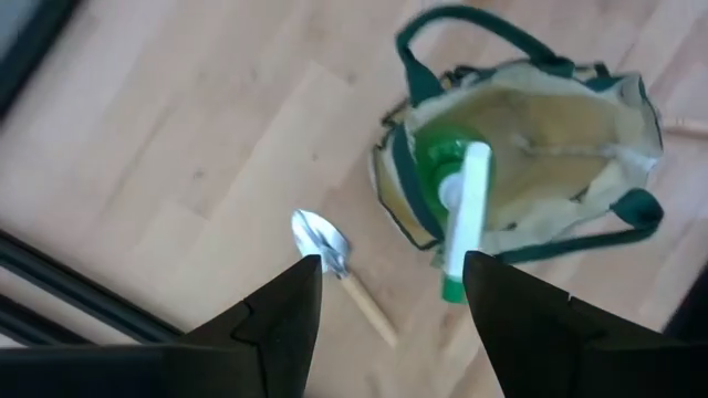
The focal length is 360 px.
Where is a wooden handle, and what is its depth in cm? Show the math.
Position in the image: (377, 318)
Edge pixels: (346, 276), (396, 343)
Span in the image = √((396 - 346)² + (343 - 276)²) = 84 px
True span ≈ 9.5 cm
Distance from the camera = focal length × true span / span in the image = 360 × 9.5 / 84 = 40.7 cm
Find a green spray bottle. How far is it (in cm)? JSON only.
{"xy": [454, 149], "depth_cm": 24.0}
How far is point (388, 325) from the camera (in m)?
0.39
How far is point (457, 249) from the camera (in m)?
0.21
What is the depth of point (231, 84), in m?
0.36
